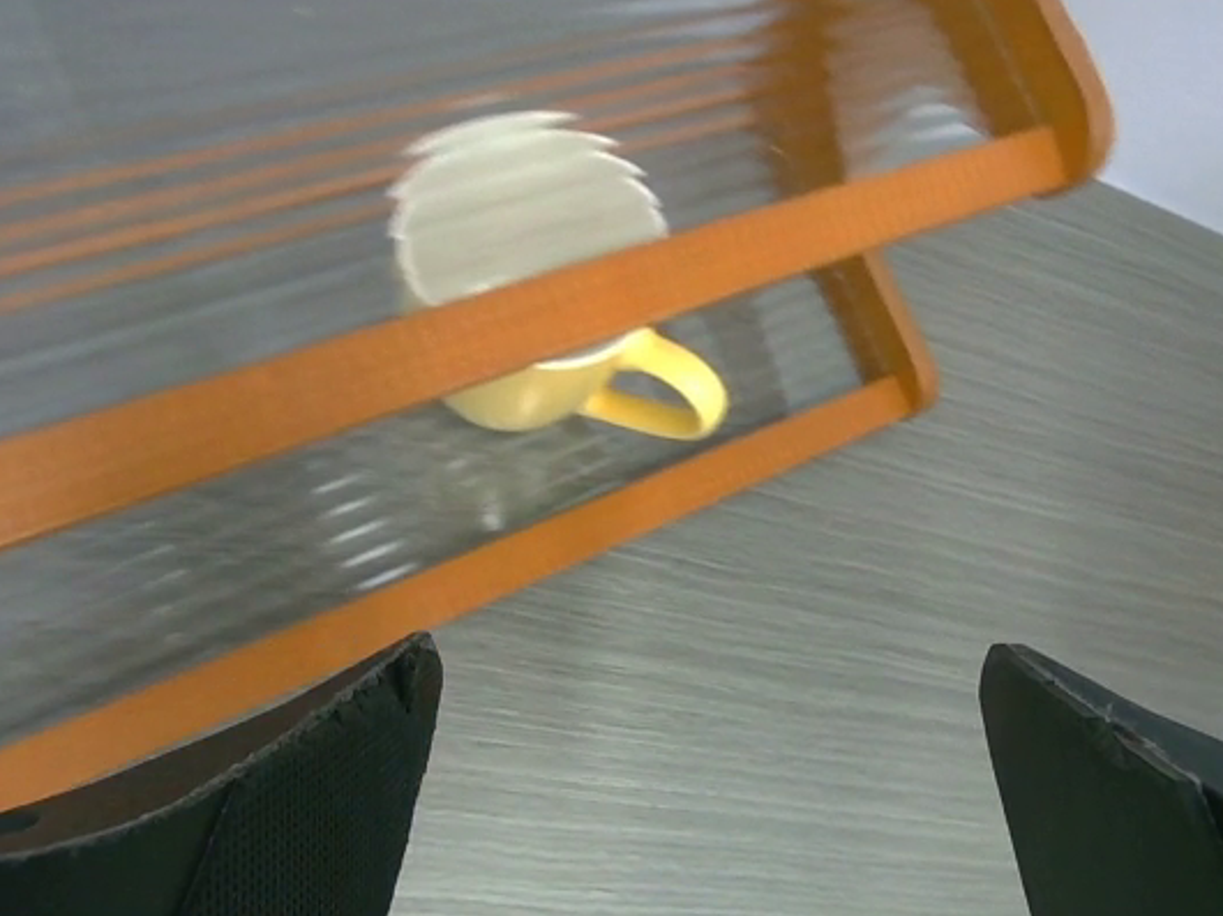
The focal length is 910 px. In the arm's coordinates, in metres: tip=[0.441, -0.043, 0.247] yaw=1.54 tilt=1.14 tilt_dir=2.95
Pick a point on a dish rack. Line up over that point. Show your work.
Dish rack: at (220, 388)
Spot straight below the gripper: (523, 715)
Offset right in the image ~ -0.090 m
Offset up in the image ~ 0.061 m
Image right, in the arm's axes = (cos(yaw), sin(yaw)) = (cos(1.54), sin(1.54)) = (0.031, 1.000)
Image up, in the arm's axes = (-sin(yaw), cos(yaw)) = (-1.000, 0.031)
Move = offset right * image right + offset up * image up = -0.090 * (0.031, 1.000) + 0.061 * (-1.000, 0.031) = (-0.064, -0.088) m
Goal = tip + move = (0.441, -0.043) + (-0.064, -0.088) = (0.377, -0.131) m
Length of the move = sqrt((-0.064)**2 + (-0.088)**2) = 0.109 m
Lined up before the move (within 0.02 m)? 0.109 >= 0.02, so no
